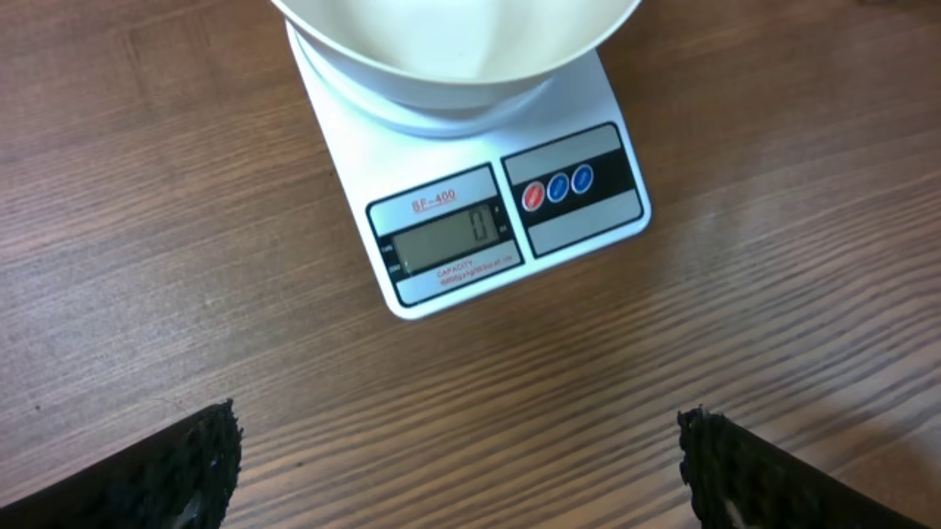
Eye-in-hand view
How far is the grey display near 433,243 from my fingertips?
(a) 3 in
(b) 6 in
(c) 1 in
b
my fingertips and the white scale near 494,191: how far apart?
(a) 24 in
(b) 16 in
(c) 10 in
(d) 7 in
d
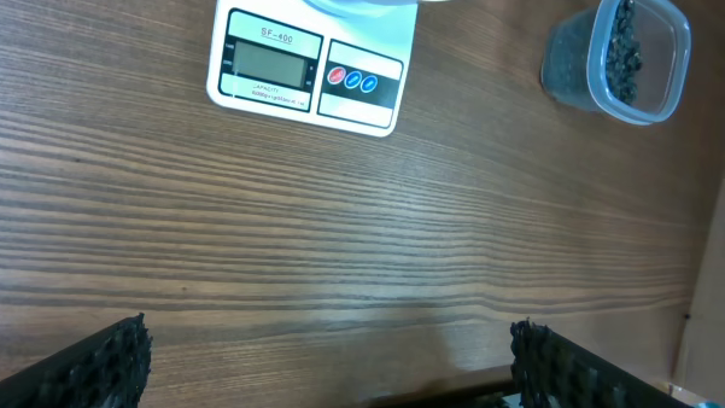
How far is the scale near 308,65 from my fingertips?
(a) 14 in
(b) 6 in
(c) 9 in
c
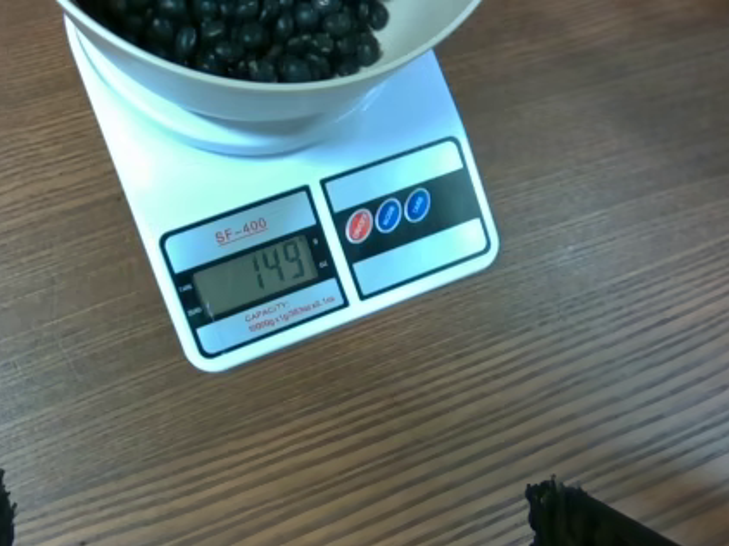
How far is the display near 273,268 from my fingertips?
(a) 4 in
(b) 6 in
b
